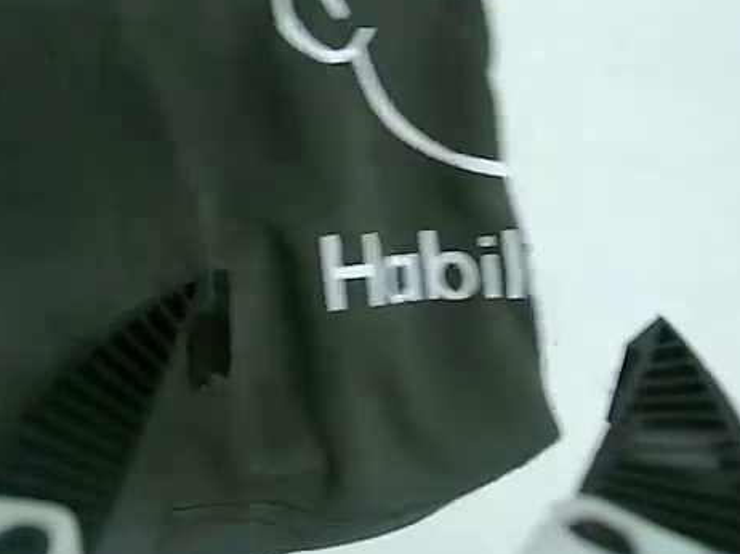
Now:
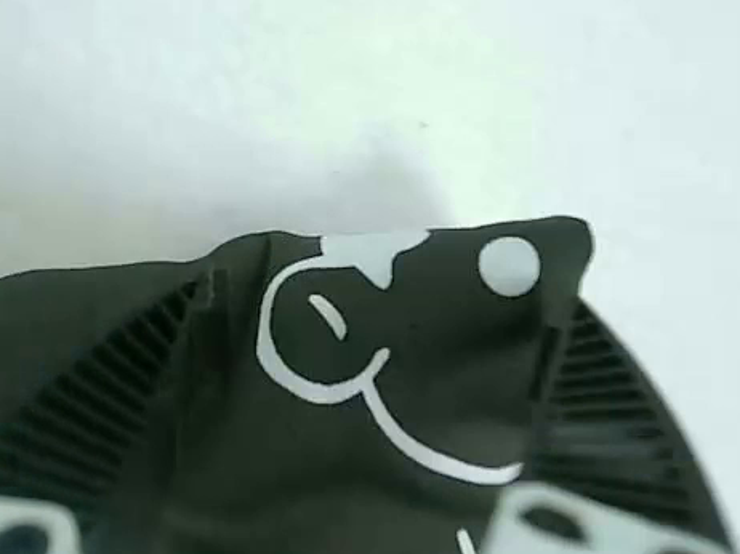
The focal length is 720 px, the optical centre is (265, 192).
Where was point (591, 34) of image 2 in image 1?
out of view
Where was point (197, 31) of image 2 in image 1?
out of view
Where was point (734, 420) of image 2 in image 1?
[603, 120]
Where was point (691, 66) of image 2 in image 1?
out of view
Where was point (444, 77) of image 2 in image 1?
out of view
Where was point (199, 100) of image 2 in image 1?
out of view
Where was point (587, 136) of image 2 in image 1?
out of view
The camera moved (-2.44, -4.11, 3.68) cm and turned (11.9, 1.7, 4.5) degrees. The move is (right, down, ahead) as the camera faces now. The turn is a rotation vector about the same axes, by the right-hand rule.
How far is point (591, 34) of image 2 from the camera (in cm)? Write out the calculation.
Same point in image 1: out of view, so can't triangulate
Depth ≈ 18.5 cm
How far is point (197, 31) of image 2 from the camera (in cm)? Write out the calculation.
Same point in image 1: out of view, so can't triangulate
Depth ≈ 16.7 cm
